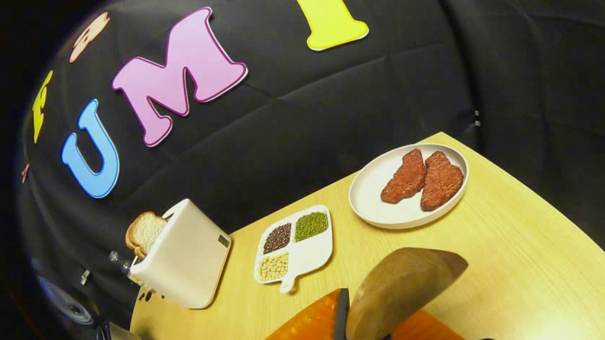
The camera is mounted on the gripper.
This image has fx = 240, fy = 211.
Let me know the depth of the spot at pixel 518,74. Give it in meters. Looks like 0.354 m.
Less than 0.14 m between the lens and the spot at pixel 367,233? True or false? False
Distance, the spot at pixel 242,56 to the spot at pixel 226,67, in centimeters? Looks like 4.8 cm.
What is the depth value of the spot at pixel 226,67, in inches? The depth is 19.3 in.
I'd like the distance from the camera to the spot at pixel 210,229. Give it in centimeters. Depth: 46.9 cm.
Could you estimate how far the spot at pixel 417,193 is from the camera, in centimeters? Somewhere near 32.0 cm.
